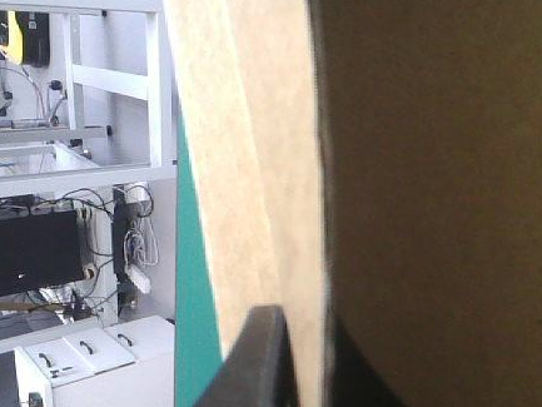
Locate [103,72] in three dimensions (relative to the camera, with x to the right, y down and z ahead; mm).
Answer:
(-638, -503, 2376)

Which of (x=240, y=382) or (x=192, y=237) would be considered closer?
(x=240, y=382)

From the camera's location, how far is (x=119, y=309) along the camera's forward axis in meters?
2.682

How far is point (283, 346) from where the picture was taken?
0.100m

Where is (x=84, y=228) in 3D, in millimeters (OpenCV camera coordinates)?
(-785, 105, 2647)

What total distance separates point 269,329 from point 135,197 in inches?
96.73

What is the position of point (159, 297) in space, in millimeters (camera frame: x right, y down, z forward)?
(-437, 369, 2464)

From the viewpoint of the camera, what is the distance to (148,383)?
6.668 feet

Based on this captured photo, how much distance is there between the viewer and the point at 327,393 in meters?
0.085

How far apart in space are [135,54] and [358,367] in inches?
95.57

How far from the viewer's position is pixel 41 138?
8.996 feet

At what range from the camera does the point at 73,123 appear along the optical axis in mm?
2762

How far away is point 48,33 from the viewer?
10.653 ft

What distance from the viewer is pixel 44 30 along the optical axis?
3.245m

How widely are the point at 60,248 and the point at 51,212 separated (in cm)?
15.4

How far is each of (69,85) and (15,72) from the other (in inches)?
44.08

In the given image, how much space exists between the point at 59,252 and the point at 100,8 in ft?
3.594

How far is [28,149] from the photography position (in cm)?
287.1

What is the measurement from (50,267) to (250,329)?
101.79 inches
